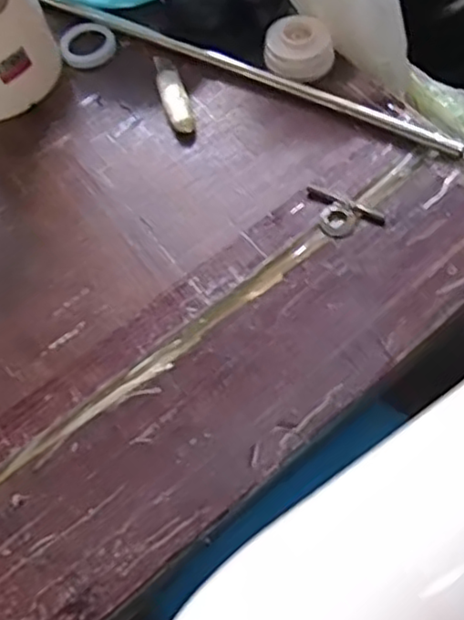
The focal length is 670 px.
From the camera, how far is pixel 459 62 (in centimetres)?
83.6

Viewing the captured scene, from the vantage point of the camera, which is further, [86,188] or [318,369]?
[86,188]

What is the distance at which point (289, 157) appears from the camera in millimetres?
597

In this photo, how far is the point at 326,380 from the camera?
500mm

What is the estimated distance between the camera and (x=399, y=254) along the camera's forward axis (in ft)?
1.779

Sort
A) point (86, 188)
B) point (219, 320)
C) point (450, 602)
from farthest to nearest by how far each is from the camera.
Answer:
point (86, 188)
point (219, 320)
point (450, 602)

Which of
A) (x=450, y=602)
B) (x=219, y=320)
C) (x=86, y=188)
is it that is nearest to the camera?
(x=450, y=602)

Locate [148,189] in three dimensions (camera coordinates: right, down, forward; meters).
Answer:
(-0.074, -0.107, 0.592)

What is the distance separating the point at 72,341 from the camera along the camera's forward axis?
1.761ft

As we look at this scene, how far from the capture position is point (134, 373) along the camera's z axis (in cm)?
51.6

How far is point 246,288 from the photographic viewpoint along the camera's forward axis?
54.2cm

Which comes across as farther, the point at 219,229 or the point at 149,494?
the point at 219,229

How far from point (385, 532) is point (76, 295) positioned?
0.329m

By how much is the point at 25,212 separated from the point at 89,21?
9.34 inches

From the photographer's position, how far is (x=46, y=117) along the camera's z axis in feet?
2.132

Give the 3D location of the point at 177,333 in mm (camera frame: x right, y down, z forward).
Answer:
(-42, 18, 527)

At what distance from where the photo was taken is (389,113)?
0.607m

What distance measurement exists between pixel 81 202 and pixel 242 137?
0.518 feet

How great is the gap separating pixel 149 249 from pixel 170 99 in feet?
0.534

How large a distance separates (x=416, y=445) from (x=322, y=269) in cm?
23.1

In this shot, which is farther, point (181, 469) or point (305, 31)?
point (305, 31)

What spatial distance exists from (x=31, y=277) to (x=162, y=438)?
0.183 meters

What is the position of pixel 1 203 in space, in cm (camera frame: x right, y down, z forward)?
(-20.5, -9.6, 60.2)
